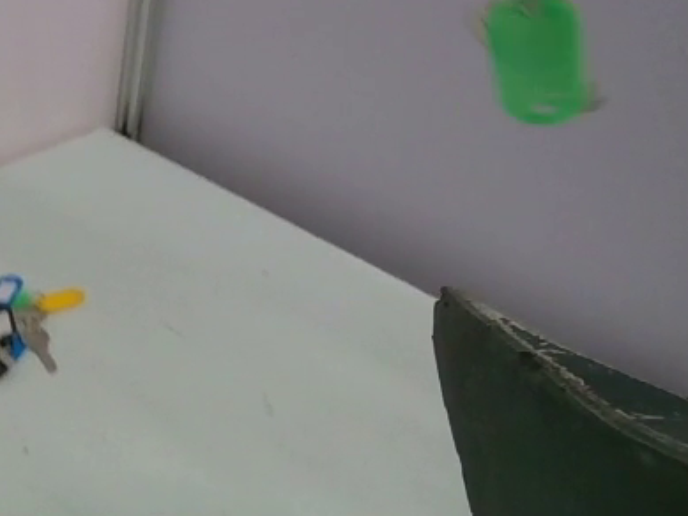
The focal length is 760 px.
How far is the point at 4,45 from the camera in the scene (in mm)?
745

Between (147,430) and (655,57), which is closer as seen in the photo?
(147,430)

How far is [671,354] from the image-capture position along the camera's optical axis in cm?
80.5

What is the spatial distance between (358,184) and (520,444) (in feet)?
2.565

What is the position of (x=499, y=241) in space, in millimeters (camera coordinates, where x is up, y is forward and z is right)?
(19, 837, 159)

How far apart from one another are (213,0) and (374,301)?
40.2 cm

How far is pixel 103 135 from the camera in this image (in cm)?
93.5

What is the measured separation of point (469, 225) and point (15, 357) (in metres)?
0.486

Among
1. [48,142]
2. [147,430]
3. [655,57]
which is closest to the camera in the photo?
[147,430]

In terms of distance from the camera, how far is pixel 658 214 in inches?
29.81

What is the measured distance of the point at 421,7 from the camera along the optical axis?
30.52 inches

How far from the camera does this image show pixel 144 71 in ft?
3.117

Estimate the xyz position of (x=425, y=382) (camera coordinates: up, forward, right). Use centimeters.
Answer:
(-11.2, 71.6, 7.0)

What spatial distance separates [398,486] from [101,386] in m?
0.246

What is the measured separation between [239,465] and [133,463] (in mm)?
80

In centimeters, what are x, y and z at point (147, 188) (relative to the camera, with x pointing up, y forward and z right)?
(8.1, 86.2, -22.9)

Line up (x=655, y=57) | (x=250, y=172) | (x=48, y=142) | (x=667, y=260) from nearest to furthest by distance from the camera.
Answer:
(x=655, y=57), (x=667, y=260), (x=48, y=142), (x=250, y=172)

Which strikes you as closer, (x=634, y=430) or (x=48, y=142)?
(x=634, y=430)

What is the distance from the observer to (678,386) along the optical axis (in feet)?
2.668

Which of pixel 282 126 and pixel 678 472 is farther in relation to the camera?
pixel 282 126

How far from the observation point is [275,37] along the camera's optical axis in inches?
33.85

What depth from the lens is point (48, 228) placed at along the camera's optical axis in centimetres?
74.7

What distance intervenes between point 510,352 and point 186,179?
2.689 ft
